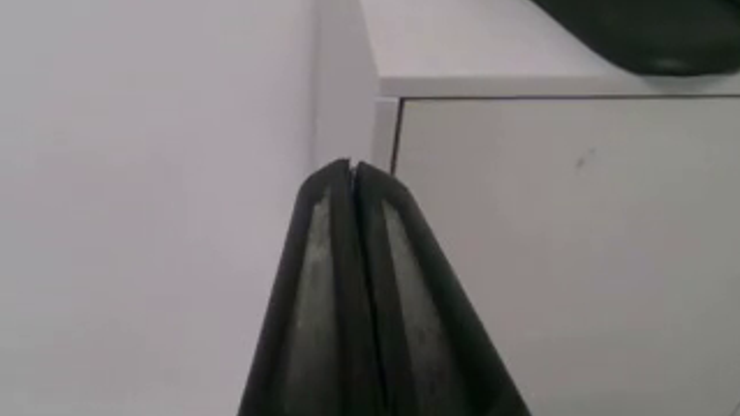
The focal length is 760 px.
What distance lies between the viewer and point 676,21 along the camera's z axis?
0.949 feet

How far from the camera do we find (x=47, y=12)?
0.484 metres

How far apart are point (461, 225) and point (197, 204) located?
0.335 m

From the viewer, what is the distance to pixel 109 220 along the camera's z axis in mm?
596

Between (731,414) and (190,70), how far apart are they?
1.331ft

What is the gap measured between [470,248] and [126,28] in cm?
30.6

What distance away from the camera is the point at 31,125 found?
0.534 meters

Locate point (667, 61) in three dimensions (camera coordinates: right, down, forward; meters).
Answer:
(0.102, -0.051, 0.273)

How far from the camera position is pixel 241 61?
52.3 cm

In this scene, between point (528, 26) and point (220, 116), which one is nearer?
point (528, 26)

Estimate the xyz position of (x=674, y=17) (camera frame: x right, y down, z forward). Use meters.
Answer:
(0.112, -0.071, 0.292)

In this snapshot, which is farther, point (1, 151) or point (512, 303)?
point (1, 151)

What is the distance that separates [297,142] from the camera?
57.2 cm

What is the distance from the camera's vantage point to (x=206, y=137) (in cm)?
55.9

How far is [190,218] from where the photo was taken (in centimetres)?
60.6

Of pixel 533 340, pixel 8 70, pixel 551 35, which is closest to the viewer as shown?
pixel 551 35

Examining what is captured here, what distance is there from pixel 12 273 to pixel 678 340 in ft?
1.689

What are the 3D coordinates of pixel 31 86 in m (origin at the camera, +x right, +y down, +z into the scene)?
(-0.243, -0.087, 0.515)

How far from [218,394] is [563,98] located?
58.4 cm

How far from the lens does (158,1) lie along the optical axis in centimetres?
49.1

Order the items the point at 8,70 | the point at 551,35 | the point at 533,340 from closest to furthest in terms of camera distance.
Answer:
the point at 551,35
the point at 533,340
the point at 8,70

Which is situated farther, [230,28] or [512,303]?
[230,28]

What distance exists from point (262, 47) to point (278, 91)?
0.037 m
